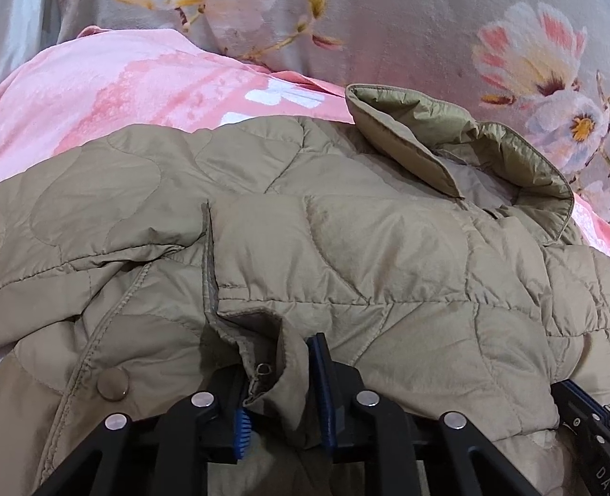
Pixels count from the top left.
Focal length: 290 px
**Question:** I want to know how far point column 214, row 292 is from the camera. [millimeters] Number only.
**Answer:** 114

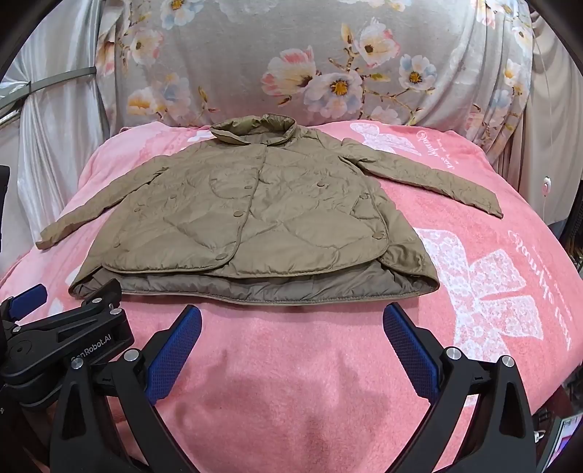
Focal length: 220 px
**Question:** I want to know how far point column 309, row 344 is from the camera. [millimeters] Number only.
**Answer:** 205

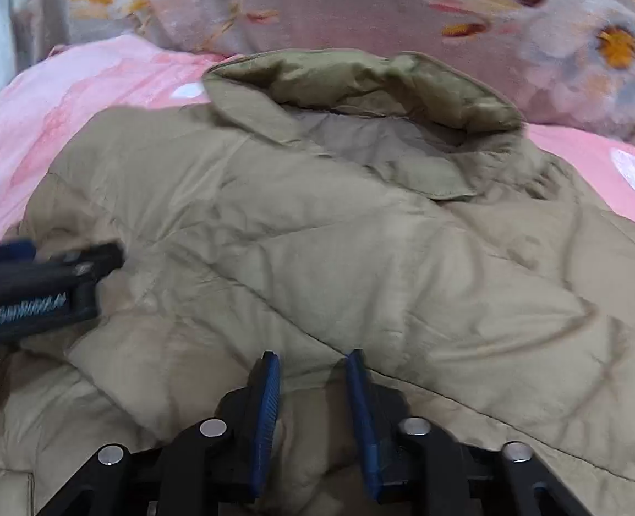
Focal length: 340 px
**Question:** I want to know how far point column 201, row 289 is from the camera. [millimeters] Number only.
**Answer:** 137

